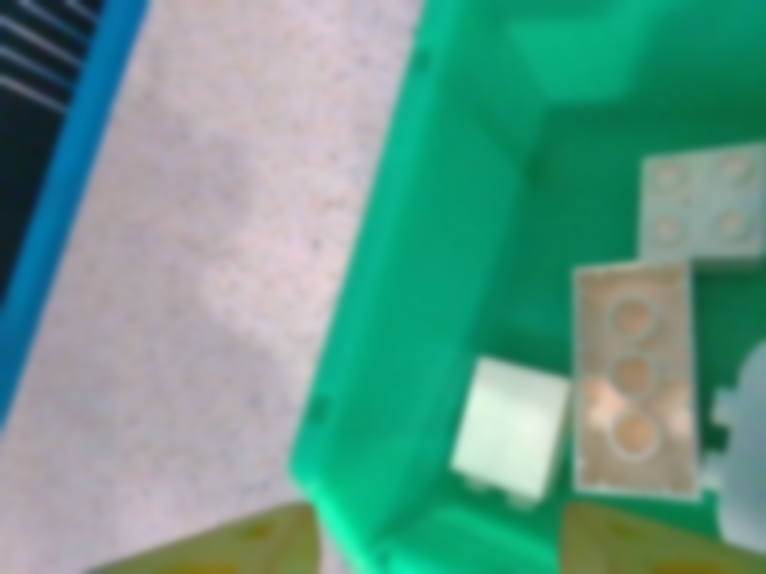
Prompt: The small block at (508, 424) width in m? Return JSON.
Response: {"answer_m": 0.033}

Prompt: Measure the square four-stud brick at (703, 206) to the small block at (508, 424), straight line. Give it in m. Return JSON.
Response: {"answer_m": 0.084}

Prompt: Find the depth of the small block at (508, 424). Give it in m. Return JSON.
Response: {"answer_m": 0.166}

